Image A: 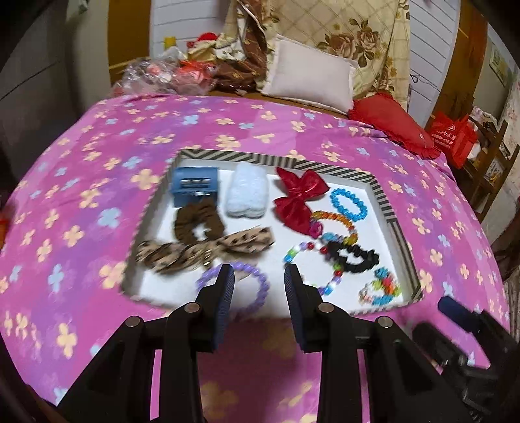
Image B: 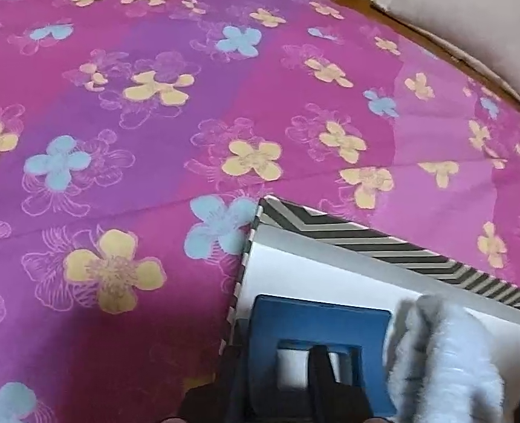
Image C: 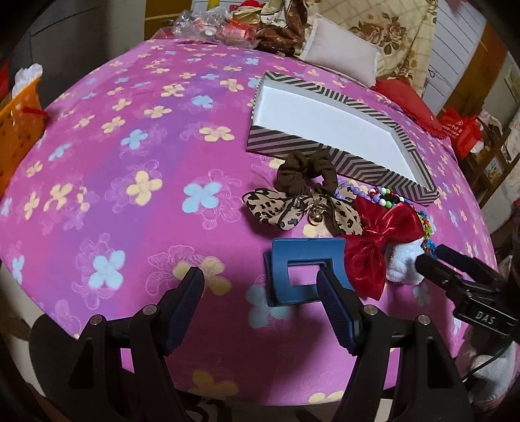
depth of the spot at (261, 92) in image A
I'd say 28.2 inches.
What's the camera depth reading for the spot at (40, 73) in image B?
8.7 inches from the camera.
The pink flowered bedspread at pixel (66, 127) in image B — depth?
I'd say 7.9 inches.
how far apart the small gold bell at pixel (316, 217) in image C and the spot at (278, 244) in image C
Around 2.5 inches, point to point.
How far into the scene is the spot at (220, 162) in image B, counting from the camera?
Somewhere near 8.6 inches.
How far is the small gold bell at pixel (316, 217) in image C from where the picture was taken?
Maybe 7.4 inches.
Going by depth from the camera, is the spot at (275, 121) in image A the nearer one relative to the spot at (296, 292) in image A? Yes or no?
No
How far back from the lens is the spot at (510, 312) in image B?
Depth: 7.9 inches.
